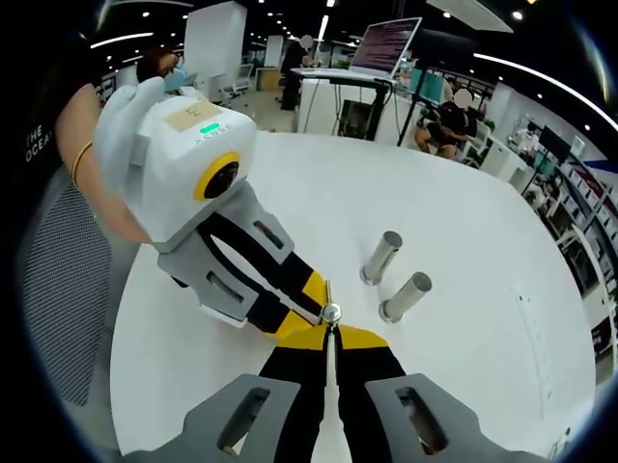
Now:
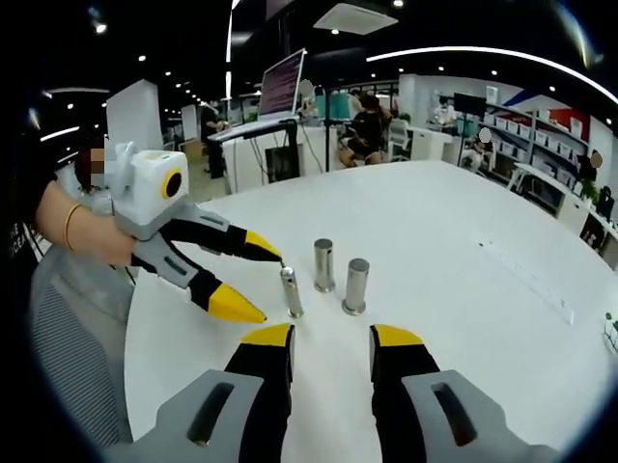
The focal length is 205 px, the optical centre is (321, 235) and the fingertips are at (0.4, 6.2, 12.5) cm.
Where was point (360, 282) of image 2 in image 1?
[413, 297]
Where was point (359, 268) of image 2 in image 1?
[421, 286]
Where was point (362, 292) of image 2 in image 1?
[407, 307]
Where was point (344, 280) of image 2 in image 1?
[395, 283]
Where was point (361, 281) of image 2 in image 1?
[415, 297]
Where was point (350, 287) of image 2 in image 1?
[399, 297]
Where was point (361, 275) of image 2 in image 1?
[419, 293]
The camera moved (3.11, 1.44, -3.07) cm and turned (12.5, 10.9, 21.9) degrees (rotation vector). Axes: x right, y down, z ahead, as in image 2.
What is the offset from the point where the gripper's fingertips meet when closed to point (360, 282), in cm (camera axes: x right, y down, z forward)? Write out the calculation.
Same point in image 1: (413, 297)
Lens distortion: too large to triangulate
Depth by eye ≈ 18.2 cm
Right of the camera ≈ 3.6 cm
Down from the camera ≈ 4.3 cm
From the fingertips = (right, down, depth) - fingertips = (3.6, 4.3, 18.2) - (0.4, 6.2, 12.5) = (3.2, -1.9, 5.7) cm
Would the fingertips close on that exact spot? no
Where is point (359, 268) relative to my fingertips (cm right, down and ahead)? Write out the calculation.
Same point in image 1: (421, 286)
Lens distortion: too large to triangulate
Depth by eye ≈ 17.9 cm
Right of the camera = (x - centre x) · depth / focal length = (359 - 321) · 17.9 / 205 = 3.3 cm
Down from the camera = (y - centre y) · depth / focal length = (268 - 235) · 17.9 / 205 = 2.9 cm
From the fingertips = (right, down, depth) - fingertips = (3.3, 2.9, 17.9) - (0.4, 6.2, 12.5) = (2.9, -3.3, 5.4) cm
Would the fingertips close on that exact spot? no
